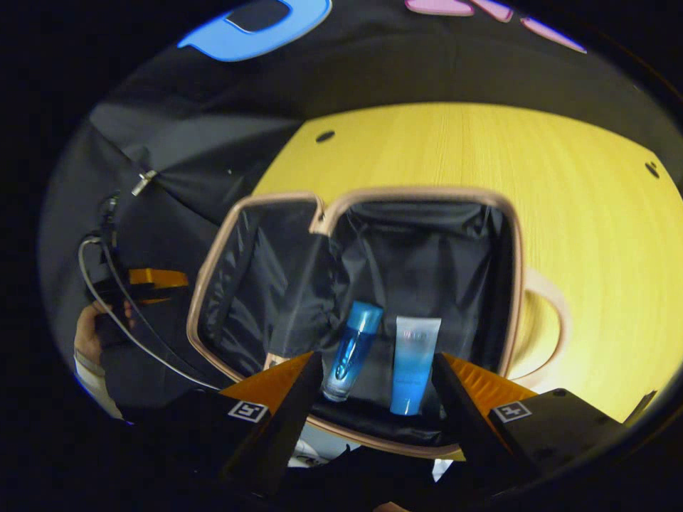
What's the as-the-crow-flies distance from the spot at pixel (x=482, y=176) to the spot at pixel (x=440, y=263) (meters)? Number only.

0.191

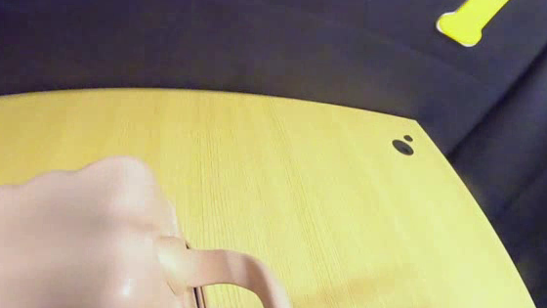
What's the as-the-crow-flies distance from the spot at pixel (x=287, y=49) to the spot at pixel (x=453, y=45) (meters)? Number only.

0.336

